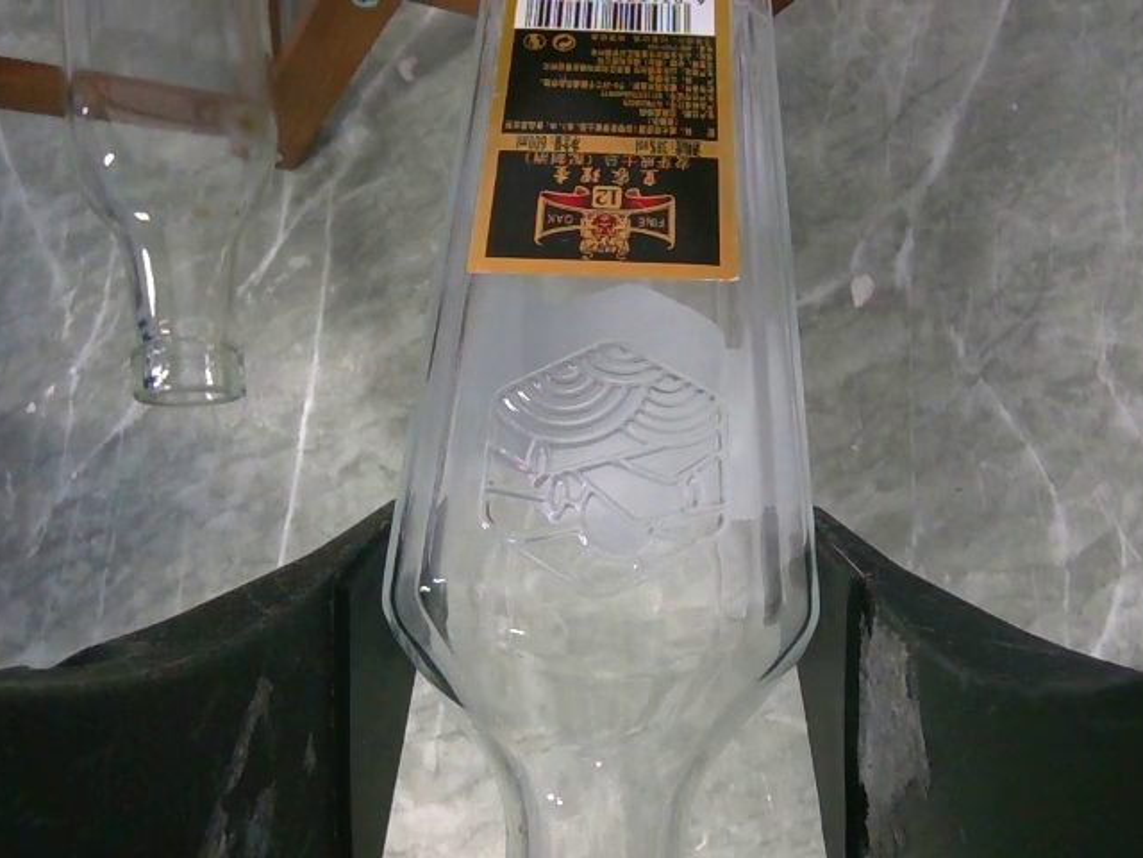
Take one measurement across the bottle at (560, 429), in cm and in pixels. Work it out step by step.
True size ≈ 6.3 cm
Edge pixels: (411, 429), (804, 429)
Apparent size = 804 - 411 = 393 px
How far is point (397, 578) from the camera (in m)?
0.116
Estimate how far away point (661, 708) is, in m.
0.117
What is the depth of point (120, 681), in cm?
6.3
